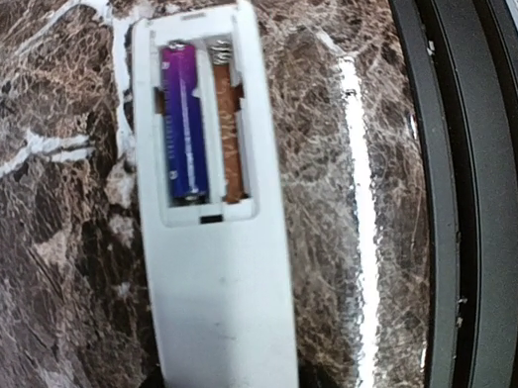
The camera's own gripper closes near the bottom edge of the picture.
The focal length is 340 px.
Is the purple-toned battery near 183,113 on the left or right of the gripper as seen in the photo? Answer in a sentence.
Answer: To center on the purple-toned battery near 183,113, the arm must translate left.
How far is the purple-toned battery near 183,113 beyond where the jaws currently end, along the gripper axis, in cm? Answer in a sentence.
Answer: The axial distance from the jaws to the purple-toned battery near 183,113 is 2.5 centimeters.
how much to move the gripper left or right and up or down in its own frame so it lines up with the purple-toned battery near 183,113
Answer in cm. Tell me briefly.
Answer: It's 1.4 centimeters left and 7.3 centimeters up.
